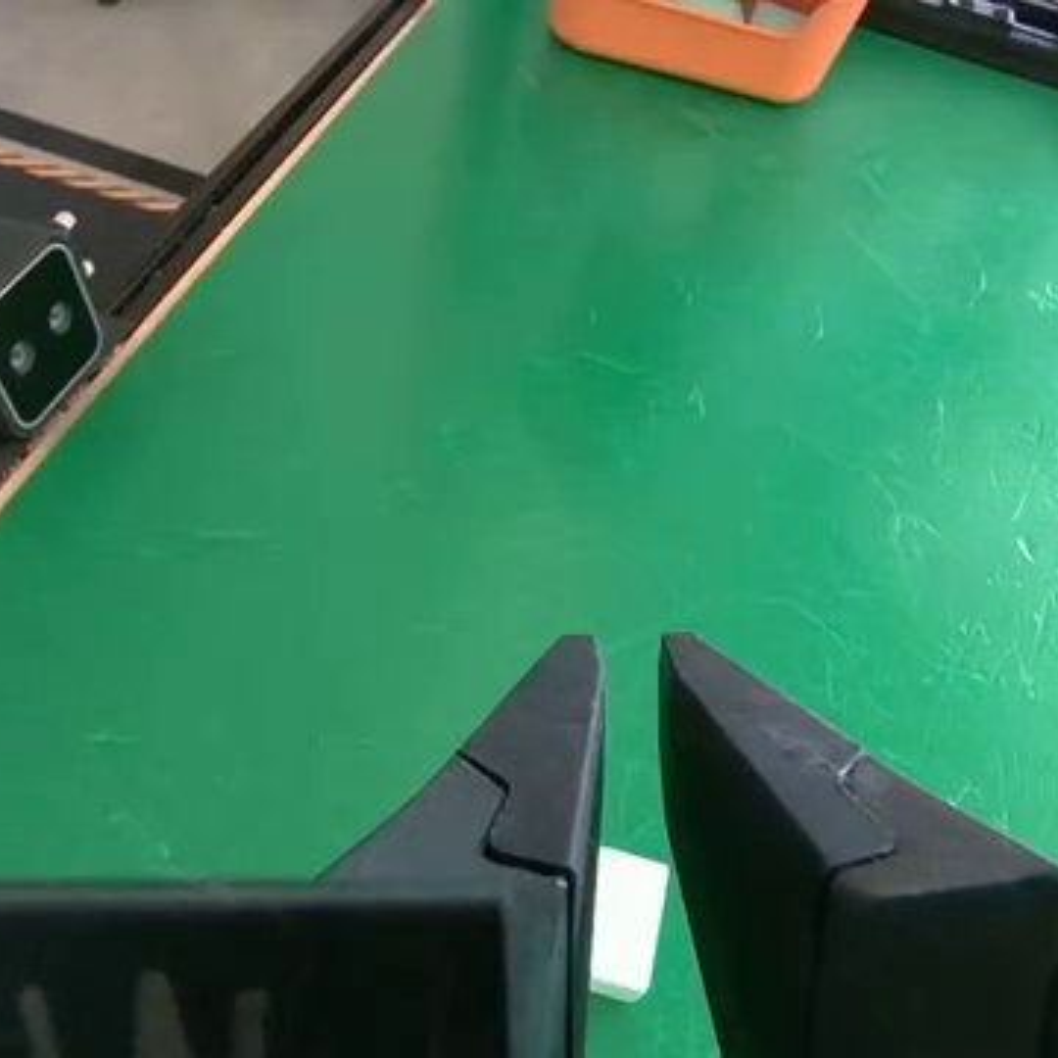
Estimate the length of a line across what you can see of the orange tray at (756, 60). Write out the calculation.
Actual size ≈ 12.0 cm
Edges: (583, 51), (839, 51)
Size in the image = 839 - 583 = 256 px
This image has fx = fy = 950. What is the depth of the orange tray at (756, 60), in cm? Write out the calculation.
Distance = focal length * actual size / size in the image = 950 * 12.0 / 256 = 44.5 cm
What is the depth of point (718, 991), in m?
0.084
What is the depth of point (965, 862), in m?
0.059
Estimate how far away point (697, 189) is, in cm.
41.3
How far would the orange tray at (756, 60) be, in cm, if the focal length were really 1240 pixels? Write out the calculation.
Distance = focal length * actual size / size in the image = 1240 * 12.0 / 256 = 58.1 cm
